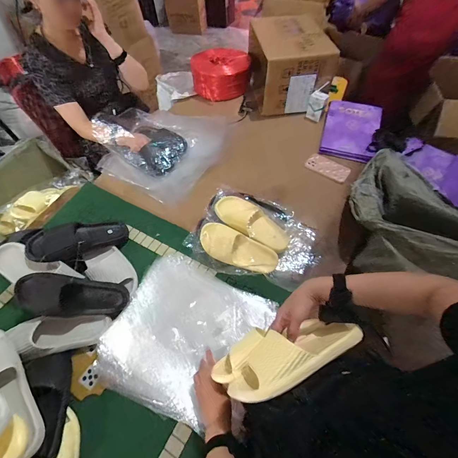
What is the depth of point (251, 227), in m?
0.785
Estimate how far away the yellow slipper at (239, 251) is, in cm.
79.2
